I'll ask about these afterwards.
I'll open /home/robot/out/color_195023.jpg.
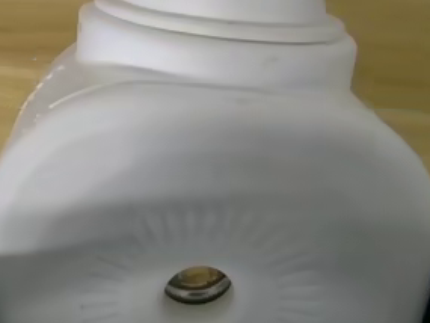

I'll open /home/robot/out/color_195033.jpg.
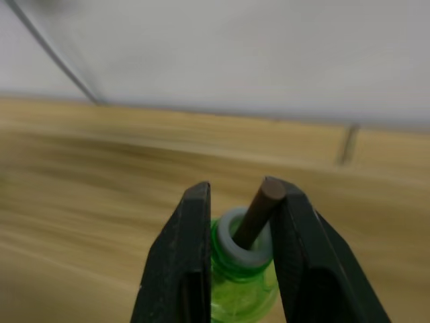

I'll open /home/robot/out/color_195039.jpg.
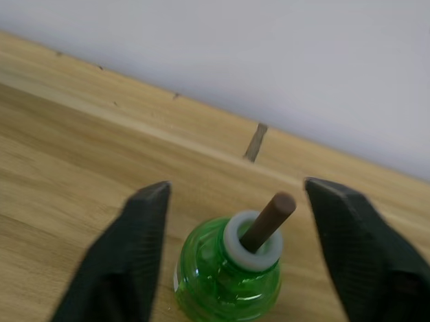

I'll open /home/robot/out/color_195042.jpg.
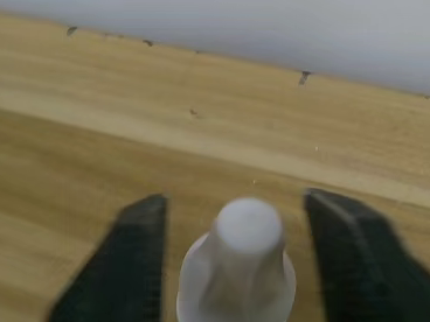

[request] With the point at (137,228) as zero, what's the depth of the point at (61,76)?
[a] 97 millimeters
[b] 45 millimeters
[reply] [a]
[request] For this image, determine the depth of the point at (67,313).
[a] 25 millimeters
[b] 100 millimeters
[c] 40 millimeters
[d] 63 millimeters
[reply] [d]
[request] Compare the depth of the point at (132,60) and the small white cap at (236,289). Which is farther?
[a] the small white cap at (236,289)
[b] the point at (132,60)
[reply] [b]
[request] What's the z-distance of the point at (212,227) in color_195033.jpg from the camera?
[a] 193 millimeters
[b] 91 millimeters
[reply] [b]
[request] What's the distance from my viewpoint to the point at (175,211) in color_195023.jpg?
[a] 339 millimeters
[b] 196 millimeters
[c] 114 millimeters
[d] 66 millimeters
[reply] [d]
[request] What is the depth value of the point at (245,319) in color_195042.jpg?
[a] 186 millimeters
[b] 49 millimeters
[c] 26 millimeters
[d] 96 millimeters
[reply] [d]
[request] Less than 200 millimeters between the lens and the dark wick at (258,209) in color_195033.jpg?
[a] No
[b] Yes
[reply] [b]
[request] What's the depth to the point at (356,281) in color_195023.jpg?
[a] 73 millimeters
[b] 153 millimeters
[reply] [a]
